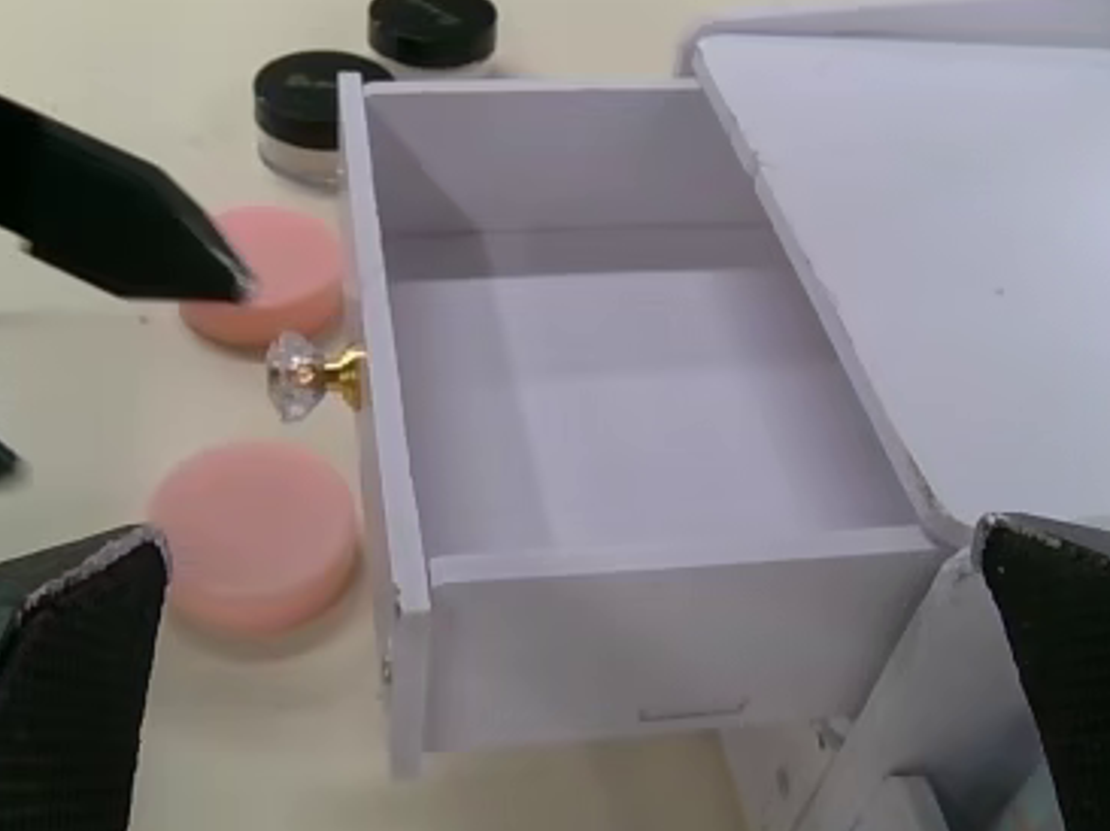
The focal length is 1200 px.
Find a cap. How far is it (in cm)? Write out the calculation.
Pixel: (441, 28)
Edges: (371, 25), (495, 25)
Apparent size = 495 − 371 = 124 px
Real size ≈ 5.0 cm
Depth = focal length × real size / apparent size = 1200 × 5.0 / 124 = 48.4 cm
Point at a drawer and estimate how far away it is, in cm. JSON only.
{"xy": [641, 520], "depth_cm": 22.7}
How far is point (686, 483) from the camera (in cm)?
23.3
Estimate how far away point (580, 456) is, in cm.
23.7
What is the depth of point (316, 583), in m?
0.30
